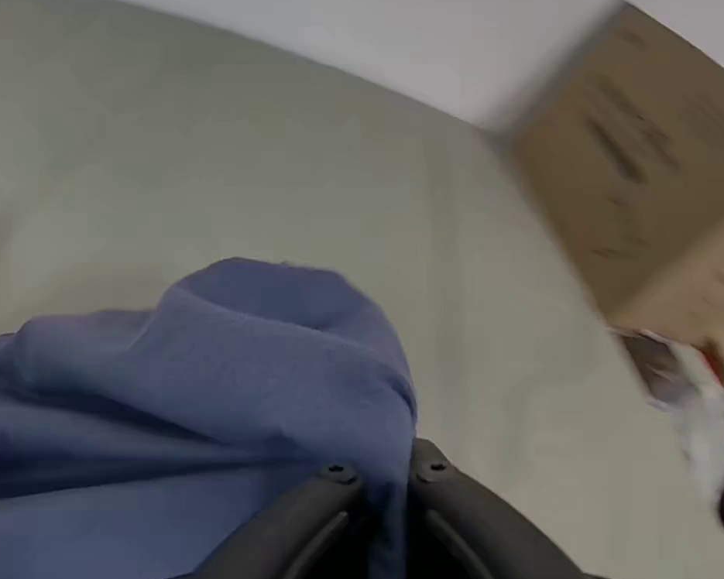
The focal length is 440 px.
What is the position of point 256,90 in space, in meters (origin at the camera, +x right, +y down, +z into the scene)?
(-0.181, -0.332, 0.680)

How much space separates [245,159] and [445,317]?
0.331 metres

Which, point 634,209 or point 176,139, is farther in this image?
point 634,209

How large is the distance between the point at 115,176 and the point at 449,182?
0.559 m

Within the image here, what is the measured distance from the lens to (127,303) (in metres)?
0.359

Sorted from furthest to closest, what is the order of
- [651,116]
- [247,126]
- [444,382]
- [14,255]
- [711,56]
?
[711,56] > [651,116] > [247,126] > [444,382] > [14,255]

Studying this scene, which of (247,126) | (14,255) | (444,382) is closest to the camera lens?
(14,255)

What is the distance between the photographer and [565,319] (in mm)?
674

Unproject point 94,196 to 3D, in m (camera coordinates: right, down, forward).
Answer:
(-0.285, -0.094, 0.406)

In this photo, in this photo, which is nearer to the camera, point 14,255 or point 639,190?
point 14,255

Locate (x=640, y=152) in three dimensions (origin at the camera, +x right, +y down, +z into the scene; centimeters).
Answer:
(54.3, -26.3, 71.9)

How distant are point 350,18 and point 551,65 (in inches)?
20.14

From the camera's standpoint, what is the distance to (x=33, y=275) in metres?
0.325

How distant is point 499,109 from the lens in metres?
1.025

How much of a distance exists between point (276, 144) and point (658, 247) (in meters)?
0.668

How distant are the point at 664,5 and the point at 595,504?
3.726 feet

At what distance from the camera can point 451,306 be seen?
22.04 inches

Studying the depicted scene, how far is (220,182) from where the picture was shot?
1.661ft

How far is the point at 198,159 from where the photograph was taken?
0.514 m

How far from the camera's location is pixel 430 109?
985 mm

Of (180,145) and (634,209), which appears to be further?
(634,209)

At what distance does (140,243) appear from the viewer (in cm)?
40.3
